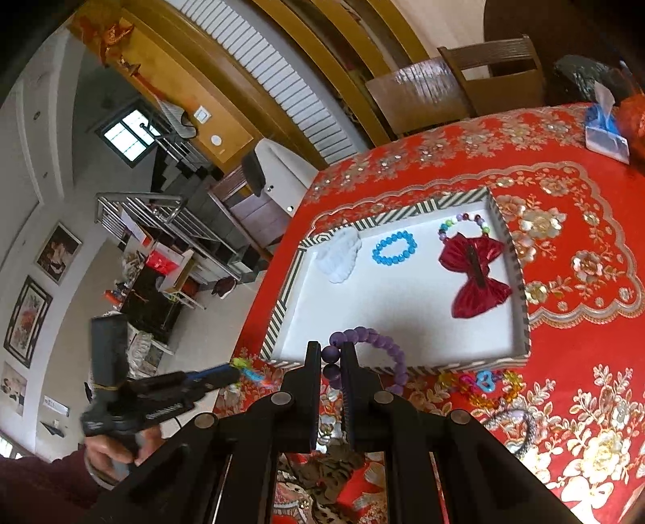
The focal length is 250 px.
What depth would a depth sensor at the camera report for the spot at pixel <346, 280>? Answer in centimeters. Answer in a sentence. The camera is 37.1 centimetres from the spot at pixel <346, 280>.
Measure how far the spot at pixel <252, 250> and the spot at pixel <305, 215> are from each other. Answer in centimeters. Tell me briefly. Best guess: 191.4 centimetres.
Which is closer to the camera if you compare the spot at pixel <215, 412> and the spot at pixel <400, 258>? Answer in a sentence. I'd say the spot at pixel <400, 258>.
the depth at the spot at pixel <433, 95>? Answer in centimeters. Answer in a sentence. It's roughly 66.3 centimetres from the lens.
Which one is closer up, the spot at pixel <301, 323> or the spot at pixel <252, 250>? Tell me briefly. Looks like the spot at pixel <301, 323>.
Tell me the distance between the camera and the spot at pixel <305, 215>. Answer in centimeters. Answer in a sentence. The spot at pixel <305, 215> sits about 58.1 centimetres away.
